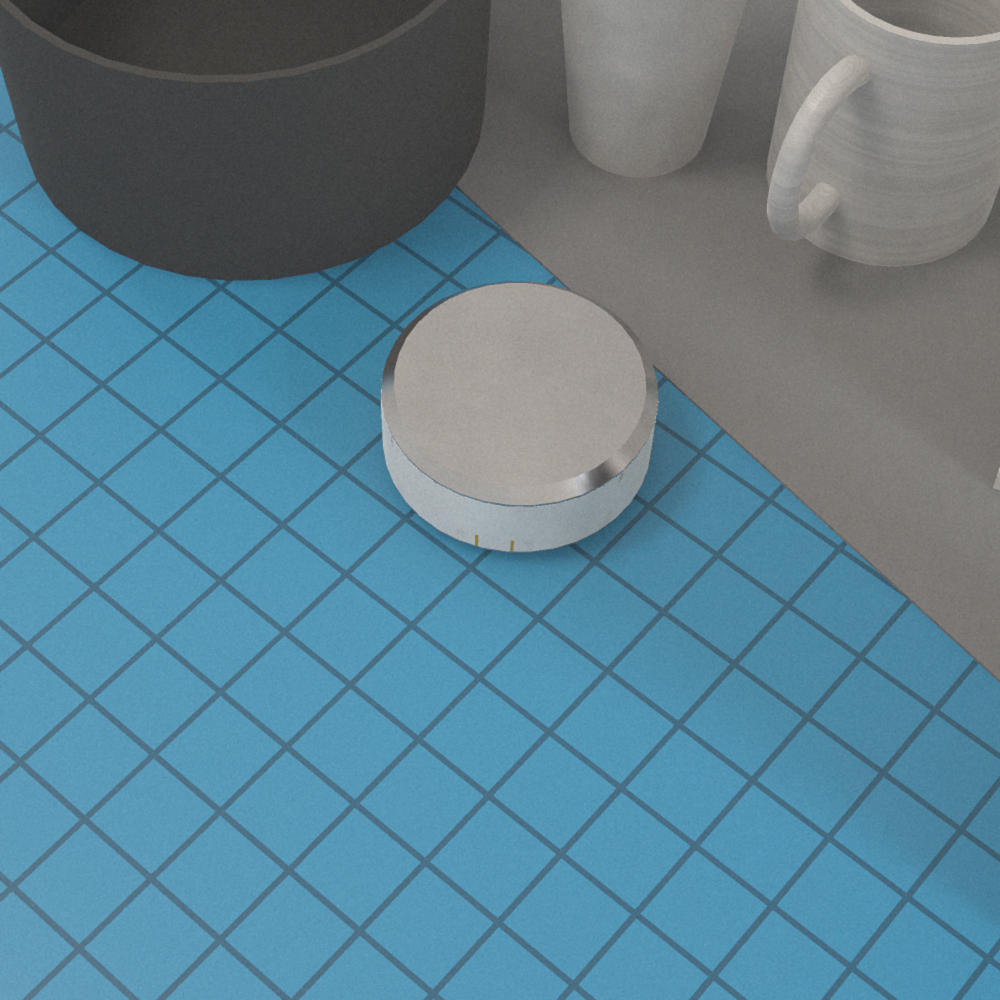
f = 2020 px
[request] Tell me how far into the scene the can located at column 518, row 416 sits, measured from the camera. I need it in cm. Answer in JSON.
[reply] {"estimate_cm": 60.7}
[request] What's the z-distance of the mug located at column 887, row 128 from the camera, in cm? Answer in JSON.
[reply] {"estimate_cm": 63.3}
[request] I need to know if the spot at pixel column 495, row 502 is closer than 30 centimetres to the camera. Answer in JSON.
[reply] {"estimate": false}
